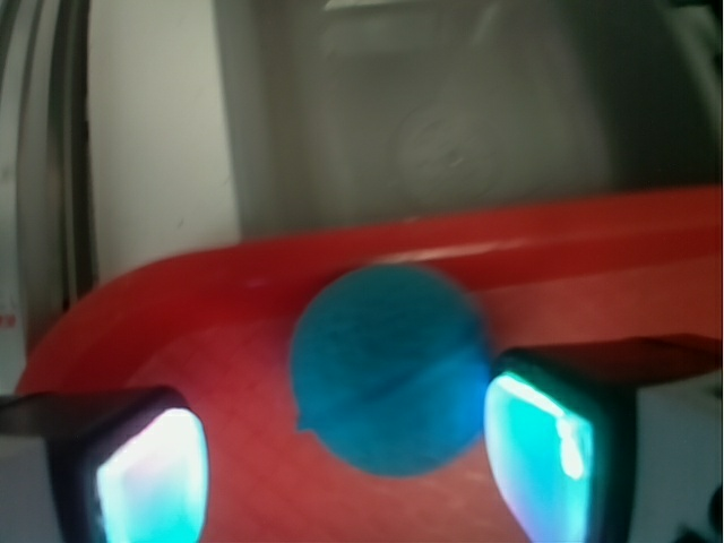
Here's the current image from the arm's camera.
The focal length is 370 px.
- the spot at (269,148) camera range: 11.0 cm
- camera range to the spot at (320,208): 10.8 cm
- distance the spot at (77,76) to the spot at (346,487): 14.6 cm
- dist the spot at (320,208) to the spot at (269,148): 2.4 cm
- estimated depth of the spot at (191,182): 10.7 cm
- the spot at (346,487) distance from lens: 9.4 cm
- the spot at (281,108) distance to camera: 11.2 cm
